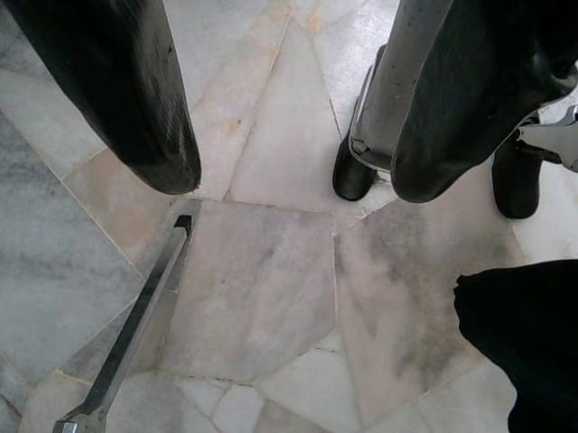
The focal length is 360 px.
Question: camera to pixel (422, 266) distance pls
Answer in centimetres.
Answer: 62.4 cm

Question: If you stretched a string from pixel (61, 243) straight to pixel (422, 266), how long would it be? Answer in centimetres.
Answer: 64.4 cm

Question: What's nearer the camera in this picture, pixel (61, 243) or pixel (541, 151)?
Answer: Pixel (541, 151)

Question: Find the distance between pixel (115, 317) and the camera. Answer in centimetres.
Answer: 63.7 cm

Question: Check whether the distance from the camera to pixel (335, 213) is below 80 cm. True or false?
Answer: True

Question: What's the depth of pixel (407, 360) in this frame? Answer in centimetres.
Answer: 62.2 cm

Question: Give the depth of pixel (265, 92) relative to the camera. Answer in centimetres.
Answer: 64.3 cm

